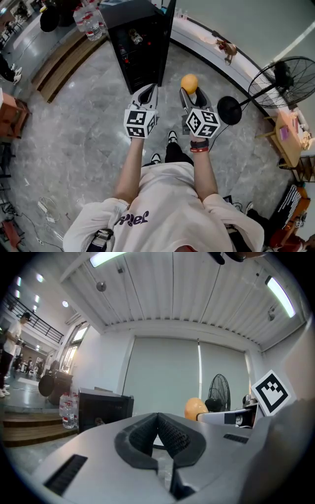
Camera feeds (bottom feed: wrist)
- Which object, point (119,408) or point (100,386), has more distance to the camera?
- Point (100,386)
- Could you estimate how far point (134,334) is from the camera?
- 2.08 meters
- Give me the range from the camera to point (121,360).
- 1.73 meters
